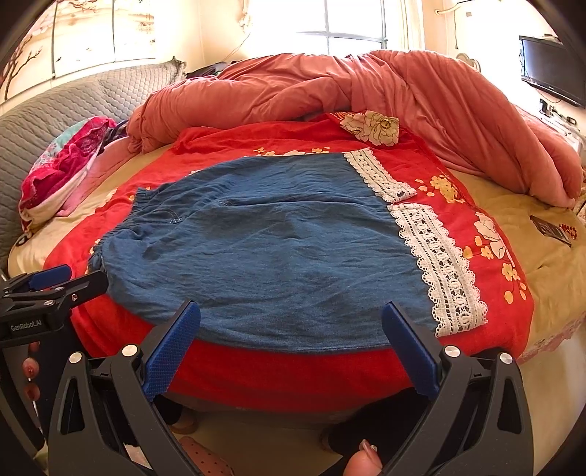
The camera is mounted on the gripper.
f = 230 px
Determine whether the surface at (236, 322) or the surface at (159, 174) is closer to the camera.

The surface at (236, 322).

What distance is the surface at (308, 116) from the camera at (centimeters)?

61.8 centimeters.

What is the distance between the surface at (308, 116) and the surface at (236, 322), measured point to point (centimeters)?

63.8 centimeters.

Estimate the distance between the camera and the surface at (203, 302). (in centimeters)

19.8 centimeters.

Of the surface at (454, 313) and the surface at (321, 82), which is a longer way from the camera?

The surface at (321, 82).

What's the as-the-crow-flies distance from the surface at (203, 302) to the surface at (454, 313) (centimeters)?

23.9 centimeters.

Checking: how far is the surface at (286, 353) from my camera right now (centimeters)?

16.8 centimeters.

